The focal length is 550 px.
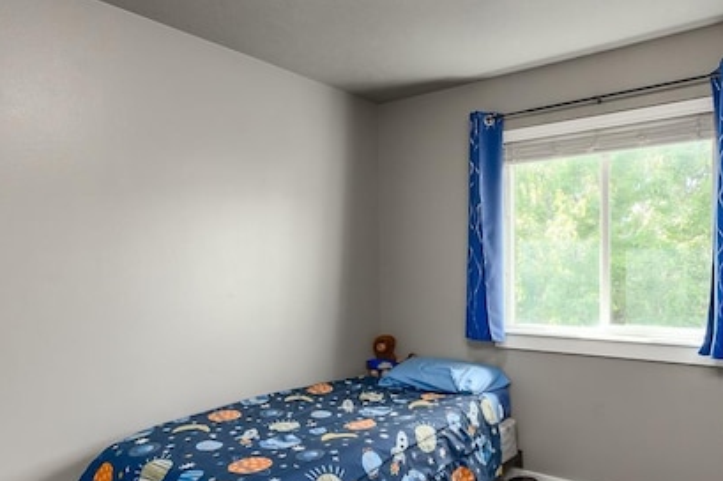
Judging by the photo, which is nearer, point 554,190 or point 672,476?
point 672,476

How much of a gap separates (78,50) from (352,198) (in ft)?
5.73

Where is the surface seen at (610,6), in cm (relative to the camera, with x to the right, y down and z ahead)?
(110, -103, 233)

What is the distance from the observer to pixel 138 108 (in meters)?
2.69

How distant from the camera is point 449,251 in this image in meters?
3.49

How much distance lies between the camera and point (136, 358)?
8.66ft

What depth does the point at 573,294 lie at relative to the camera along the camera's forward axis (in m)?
3.00

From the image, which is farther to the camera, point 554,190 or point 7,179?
point 554,190

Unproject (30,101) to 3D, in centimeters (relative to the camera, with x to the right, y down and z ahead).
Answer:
(-128, -54, 238)

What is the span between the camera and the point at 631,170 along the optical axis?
2.78 meters

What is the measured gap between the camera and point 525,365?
3.11 metres

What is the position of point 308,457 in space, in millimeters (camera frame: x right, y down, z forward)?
(-193, 830, 2114)

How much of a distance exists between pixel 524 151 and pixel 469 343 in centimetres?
123

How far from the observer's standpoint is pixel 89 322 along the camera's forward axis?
8.18 feet

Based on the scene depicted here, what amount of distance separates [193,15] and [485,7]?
1.32 metres

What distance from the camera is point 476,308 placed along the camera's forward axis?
10.6 feet

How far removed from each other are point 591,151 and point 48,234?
2610mm

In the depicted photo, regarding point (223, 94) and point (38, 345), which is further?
point (223, 94)

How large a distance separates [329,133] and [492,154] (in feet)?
3.49

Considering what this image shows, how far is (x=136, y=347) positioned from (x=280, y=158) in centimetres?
129

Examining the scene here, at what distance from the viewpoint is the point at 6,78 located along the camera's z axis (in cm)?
232
